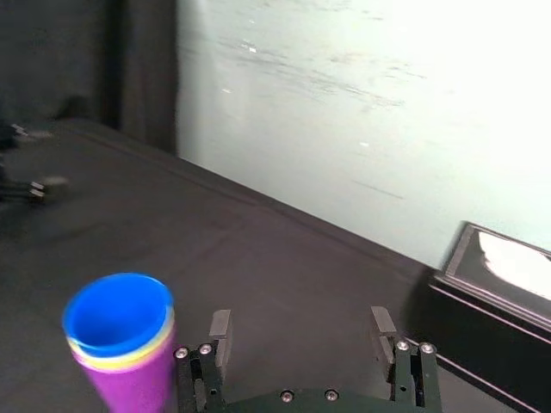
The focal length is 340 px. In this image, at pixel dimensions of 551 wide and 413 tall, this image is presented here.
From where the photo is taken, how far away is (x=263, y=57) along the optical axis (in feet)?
2.550

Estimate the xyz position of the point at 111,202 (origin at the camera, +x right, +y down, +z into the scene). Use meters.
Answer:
(-0.255, -0.014, 0.515)

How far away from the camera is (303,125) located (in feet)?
2.581

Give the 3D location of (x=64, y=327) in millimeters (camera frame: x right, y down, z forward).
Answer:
(-208, 112, 325)

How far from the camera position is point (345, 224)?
0.825m

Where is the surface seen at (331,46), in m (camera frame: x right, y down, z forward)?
(0.105, -0.333, 0.678)

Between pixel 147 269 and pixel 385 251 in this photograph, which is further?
pixel 385 251

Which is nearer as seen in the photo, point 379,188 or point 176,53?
point 379,188

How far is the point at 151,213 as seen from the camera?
0.501 m

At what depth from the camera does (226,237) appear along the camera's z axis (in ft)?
1.542

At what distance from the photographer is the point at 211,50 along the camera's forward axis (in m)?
0.858

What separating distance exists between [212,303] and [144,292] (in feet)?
0.423

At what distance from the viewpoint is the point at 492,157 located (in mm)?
587

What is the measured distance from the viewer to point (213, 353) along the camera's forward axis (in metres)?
0.150

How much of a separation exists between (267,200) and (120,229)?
0.225m

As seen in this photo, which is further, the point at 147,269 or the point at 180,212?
the point at 180,212

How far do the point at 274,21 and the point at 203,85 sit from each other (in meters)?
0.282

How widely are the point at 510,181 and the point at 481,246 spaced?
1.081 ft

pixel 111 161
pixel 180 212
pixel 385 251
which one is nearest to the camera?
pixel 385 251

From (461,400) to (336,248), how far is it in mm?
224

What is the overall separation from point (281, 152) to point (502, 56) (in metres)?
0.483

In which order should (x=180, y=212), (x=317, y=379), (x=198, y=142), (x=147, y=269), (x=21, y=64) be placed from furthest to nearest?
(x=198, y=142) → (x=21, y=64) → (x=180, y=212) → (x=147, y=269) → (x=317, y=379)

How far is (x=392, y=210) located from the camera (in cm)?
73.7
